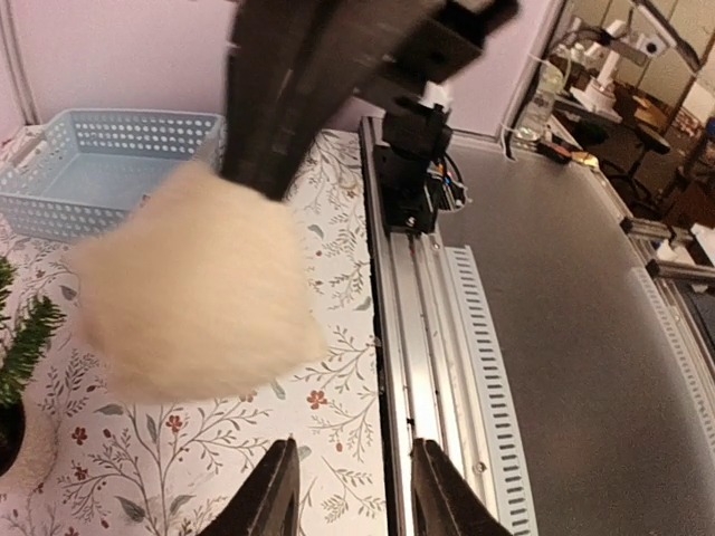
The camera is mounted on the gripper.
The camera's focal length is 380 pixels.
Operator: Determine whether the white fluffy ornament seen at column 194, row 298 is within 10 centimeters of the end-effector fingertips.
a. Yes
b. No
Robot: a
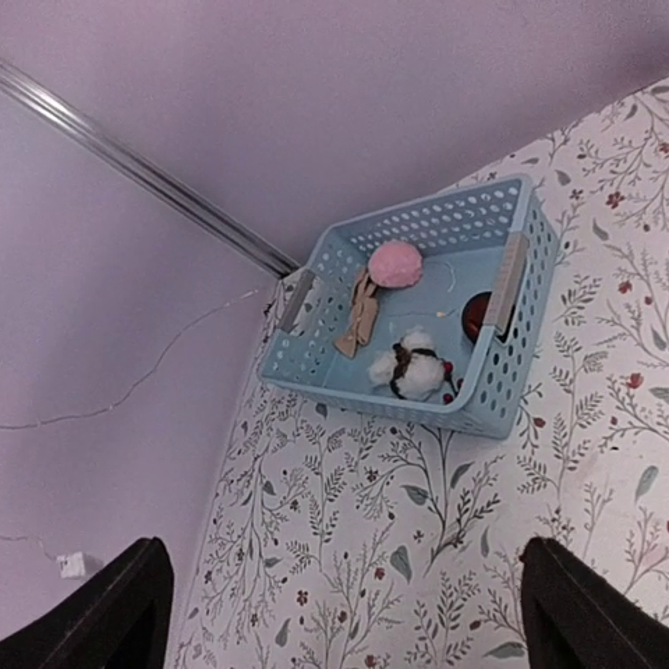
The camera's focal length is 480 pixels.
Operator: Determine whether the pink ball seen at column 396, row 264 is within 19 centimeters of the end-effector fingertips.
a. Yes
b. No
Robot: b
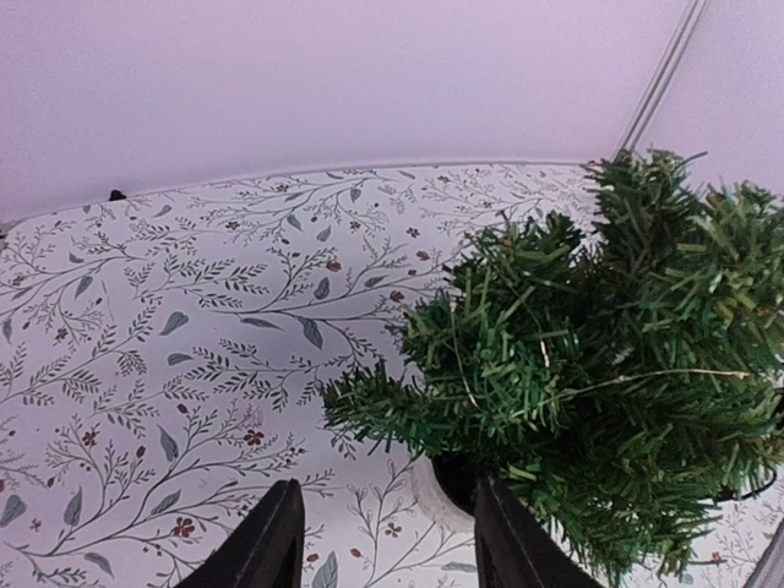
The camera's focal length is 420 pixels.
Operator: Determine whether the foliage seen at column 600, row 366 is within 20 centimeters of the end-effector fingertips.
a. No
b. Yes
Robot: b
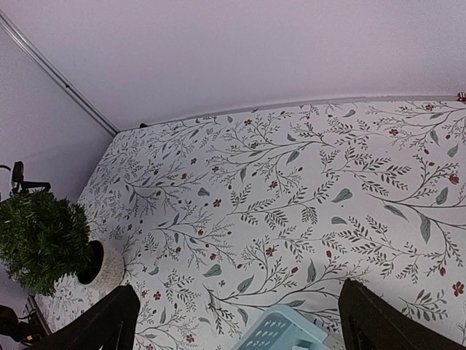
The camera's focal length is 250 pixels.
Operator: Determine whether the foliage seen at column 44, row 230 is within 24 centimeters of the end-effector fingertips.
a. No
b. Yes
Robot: a
